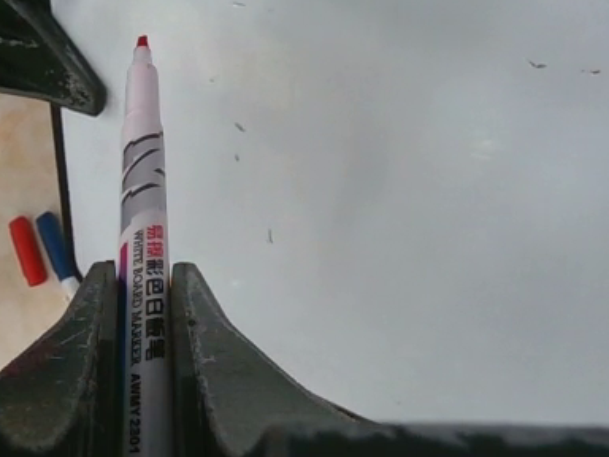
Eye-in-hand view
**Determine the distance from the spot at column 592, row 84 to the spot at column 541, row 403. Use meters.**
I get 0.118 meters.

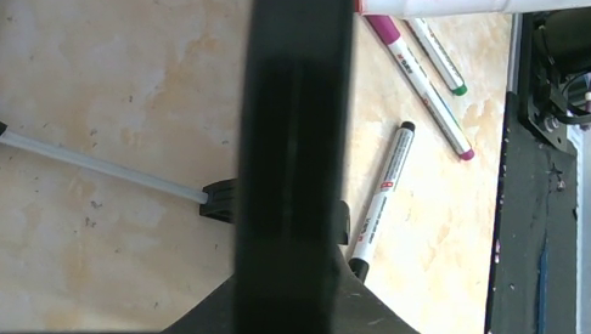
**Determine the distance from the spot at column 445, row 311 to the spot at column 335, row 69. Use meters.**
I get 0.300 meters.

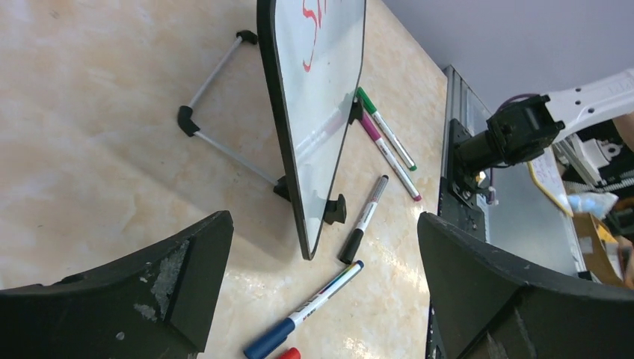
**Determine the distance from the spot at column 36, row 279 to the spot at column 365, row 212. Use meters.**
I get 0.272 meters.

